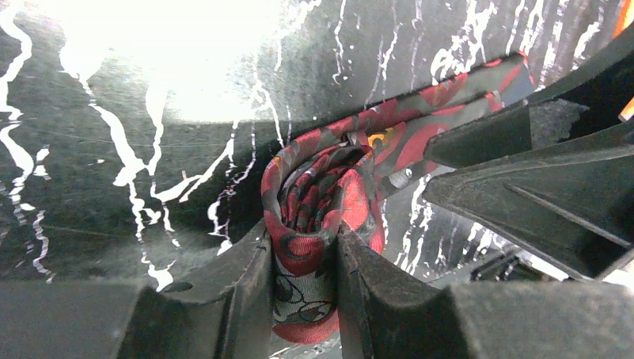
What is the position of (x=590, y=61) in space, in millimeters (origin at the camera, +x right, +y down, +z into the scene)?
(135, -58, 170)

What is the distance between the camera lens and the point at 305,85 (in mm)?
179

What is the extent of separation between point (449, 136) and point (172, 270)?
0.163 metres

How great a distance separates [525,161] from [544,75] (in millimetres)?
294

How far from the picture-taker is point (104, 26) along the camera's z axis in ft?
0.386

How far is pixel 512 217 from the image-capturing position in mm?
161

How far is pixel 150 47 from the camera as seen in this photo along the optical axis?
0.129m

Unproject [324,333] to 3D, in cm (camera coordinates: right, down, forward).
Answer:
(0.3, 6.0, 13.3)

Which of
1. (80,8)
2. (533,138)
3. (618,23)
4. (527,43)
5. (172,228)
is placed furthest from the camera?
(618,23)

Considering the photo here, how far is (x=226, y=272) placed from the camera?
3.33 inches

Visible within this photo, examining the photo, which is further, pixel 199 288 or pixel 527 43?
pixel 527 43

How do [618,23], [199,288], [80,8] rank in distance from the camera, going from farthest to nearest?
[618,23]
[80,8]
[199,288]

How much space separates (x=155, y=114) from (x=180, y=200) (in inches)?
1.59

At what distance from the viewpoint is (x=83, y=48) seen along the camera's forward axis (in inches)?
4.56

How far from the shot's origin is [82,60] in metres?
0.117

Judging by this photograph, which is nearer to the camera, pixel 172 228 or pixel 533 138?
pixel 172 228

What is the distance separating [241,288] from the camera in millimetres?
73

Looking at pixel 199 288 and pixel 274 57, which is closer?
pixel 199 288

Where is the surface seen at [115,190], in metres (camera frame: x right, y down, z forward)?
(-0.082, 0.005, 0.136)

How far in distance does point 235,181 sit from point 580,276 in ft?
0.539

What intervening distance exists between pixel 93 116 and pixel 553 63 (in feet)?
1.426

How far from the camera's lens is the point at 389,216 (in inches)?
10.54

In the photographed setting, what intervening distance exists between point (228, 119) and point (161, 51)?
4.0 centimetres
